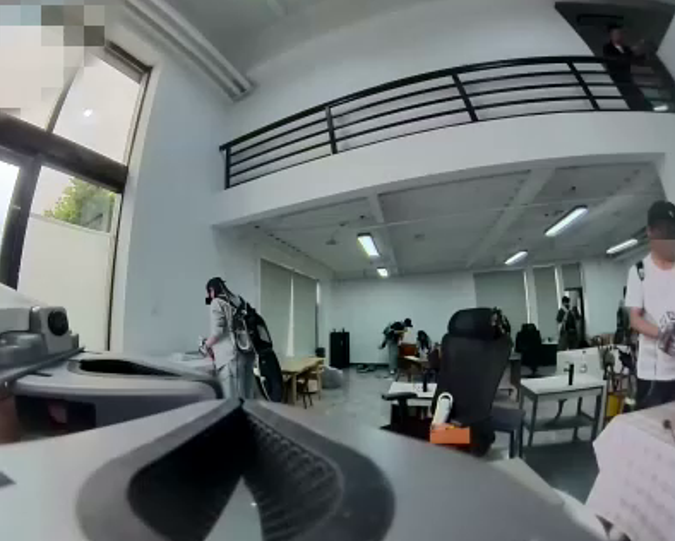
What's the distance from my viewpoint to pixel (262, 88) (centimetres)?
337.8cm.

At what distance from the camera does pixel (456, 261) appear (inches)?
235.0in.

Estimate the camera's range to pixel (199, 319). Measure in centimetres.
263.0cm.

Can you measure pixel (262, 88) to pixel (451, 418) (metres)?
4.444m.

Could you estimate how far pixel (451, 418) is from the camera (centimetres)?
148.1cm.

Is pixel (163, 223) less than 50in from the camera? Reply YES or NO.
NO.

